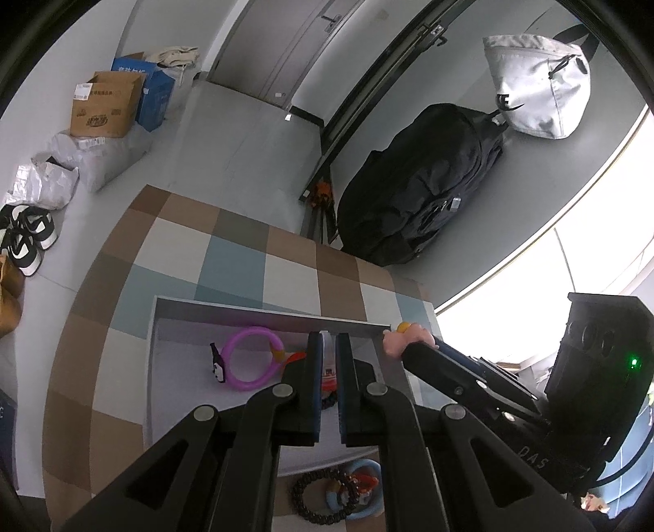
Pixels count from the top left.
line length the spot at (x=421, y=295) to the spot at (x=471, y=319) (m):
0.273
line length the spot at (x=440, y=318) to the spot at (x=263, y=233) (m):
0.434
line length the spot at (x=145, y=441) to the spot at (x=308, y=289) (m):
0.212
